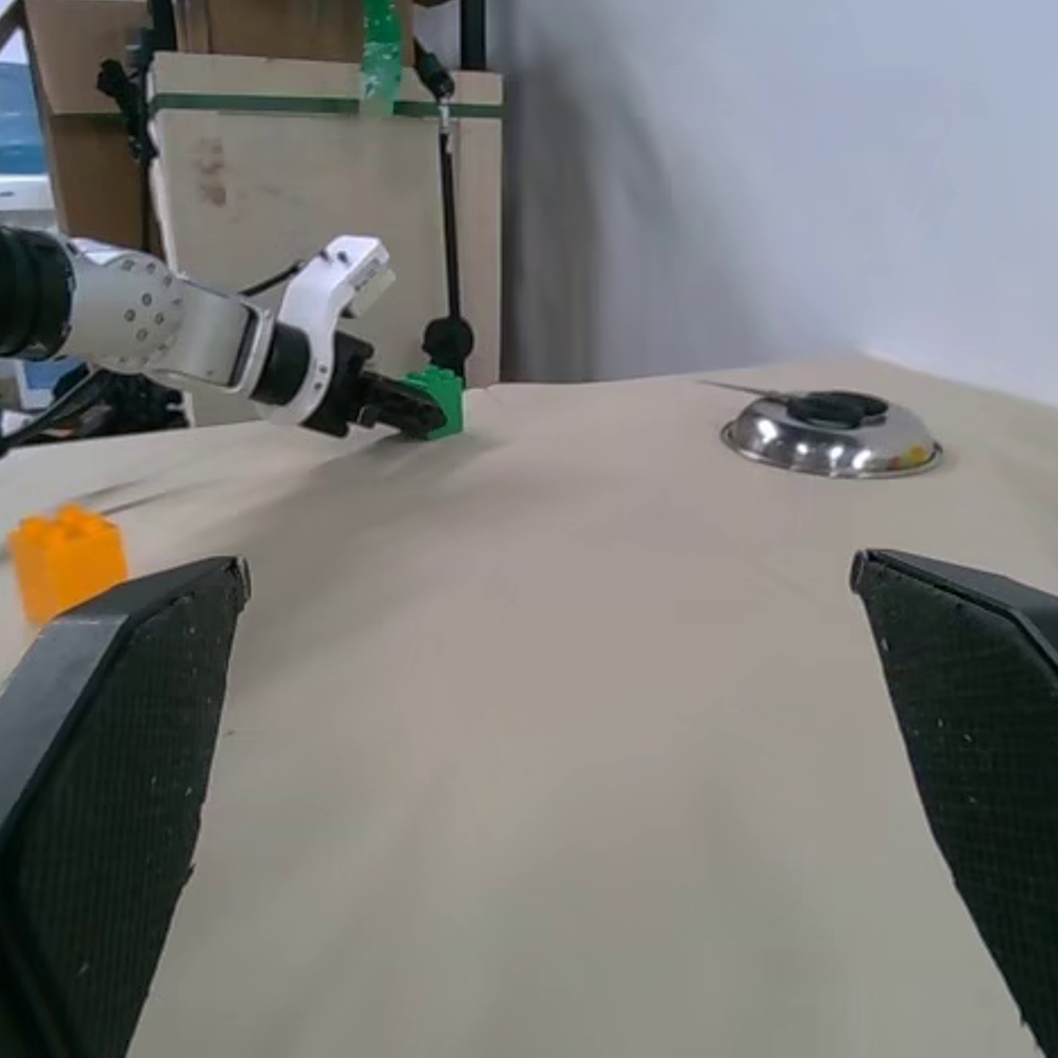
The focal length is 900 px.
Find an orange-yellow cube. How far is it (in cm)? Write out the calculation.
Pixel: (66, 554)
Edge pixels: (17, 577), (120, 541)
Size in pixels = sqrt((120 - 17)^2 + (577 - 541)^2) = 109 px
True size ≈ 4.4 cm
Depth = focal length * true size / size in pixels = 900 * 4.4 / 109 = 36.3 cm
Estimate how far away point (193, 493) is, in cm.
49.9
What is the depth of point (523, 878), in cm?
23.6
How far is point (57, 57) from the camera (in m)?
1.15
